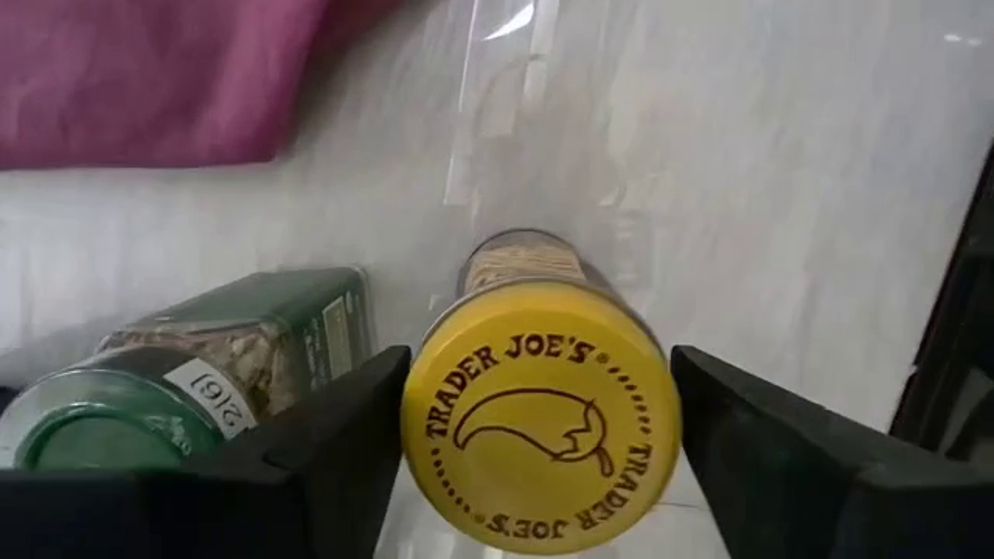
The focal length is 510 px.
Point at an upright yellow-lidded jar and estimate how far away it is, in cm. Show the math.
Pixel: (542, 420)
Endpoints: (424, 337), (671, 473)
Size in pixels = sqrt((671 - 424)^2 + (473 - 337)^2) = 282 px
True size ≈ 4.7 cm
Distance = focal length * true size / size in pixels = 510 * 4.7 / 282 = 8.5 cm
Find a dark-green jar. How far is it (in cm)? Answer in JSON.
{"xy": [188, 390], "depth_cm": 9.1}
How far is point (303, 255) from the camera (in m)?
0.187
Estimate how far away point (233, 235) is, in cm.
18.6
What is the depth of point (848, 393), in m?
0.197
